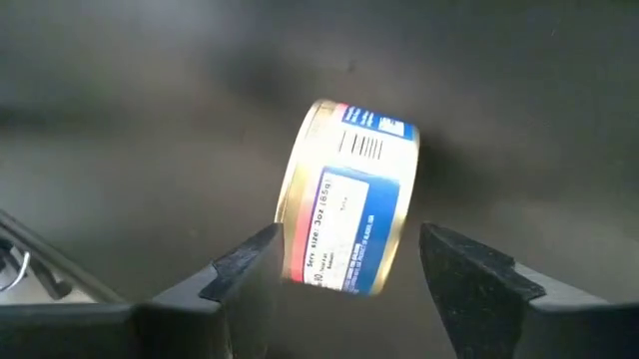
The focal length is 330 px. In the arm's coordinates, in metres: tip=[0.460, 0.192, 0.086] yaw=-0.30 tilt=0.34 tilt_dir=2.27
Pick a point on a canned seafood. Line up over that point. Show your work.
Canned seafood: pixel (347, 199)
Spot straight below the gripper: (358, 230)
Gap right in the image ≈ -0.004 m
Gap up in the image ≈ 0.010 m
Image right, in the arm's axes = (cos(yaw), sin(yaw)) = (cos(-0.30), sin(-0.30)) = (0.955, -0.296)
Image up, in the arm's axes = (-sin(yaw), cos(yaw)) = (0.296, 0.955)
Move = gap right * image right + gap up * image up = -0.004 * (0.955, -0.296) + 0.010 * (0.296, 0.955) = (-0.001, 0.011) m
New position = tip + move = (0.460, 0.192) + (-0.001, 0.011) = (0.459, 0.203) m
Distance to move = sqrt((-0.001)^2 + 0.011^2) = 0.011 m
Lined up to begin with (within 0.02 m)? 0.011 < 0.02, so yes
